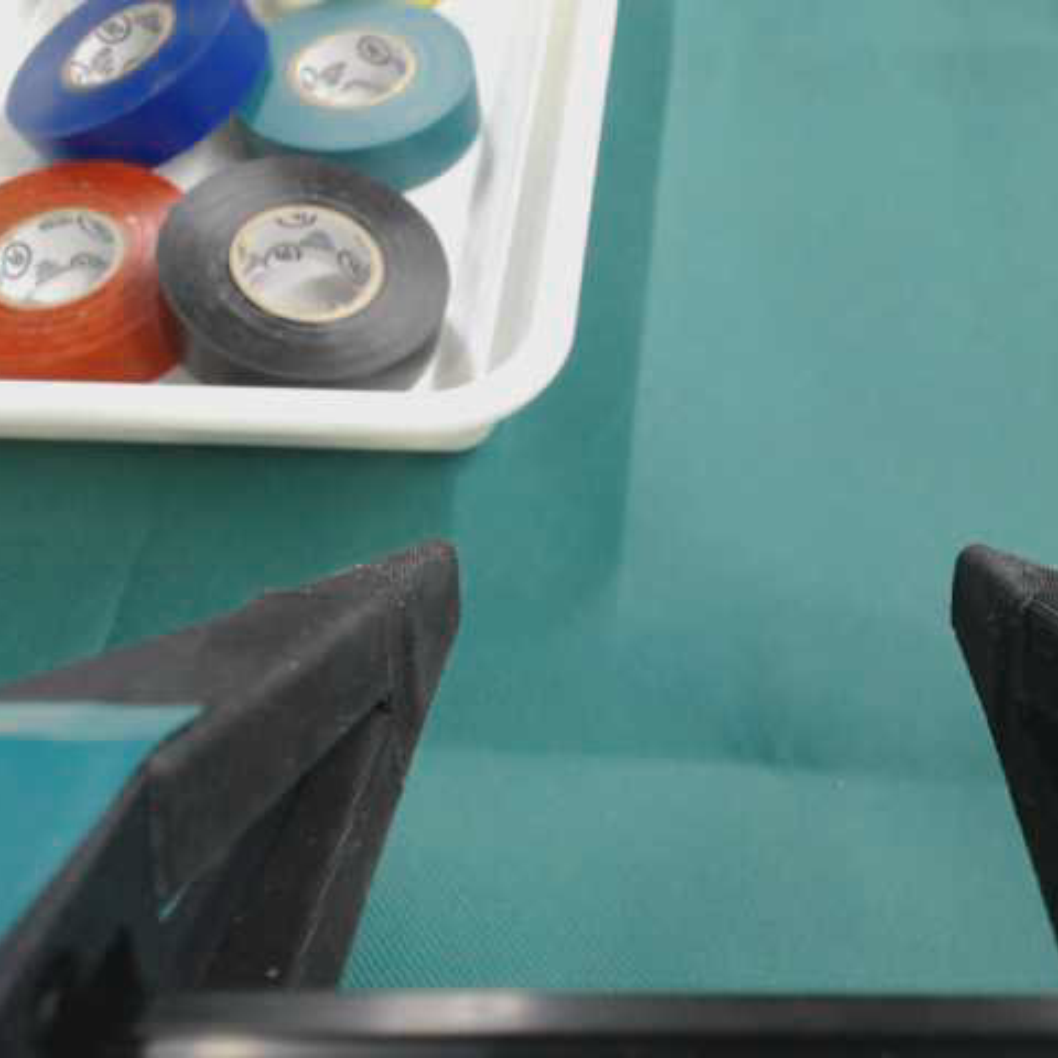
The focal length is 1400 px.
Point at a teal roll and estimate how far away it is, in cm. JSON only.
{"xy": [366, 87], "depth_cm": 43.3}
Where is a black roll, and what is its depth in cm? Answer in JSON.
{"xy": [303, 274], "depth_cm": 37.9}
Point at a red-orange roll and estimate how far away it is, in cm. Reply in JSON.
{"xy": [73, 303], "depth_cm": 35.5}
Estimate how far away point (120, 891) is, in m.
0.09
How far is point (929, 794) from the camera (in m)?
0.30
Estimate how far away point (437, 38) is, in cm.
41.7
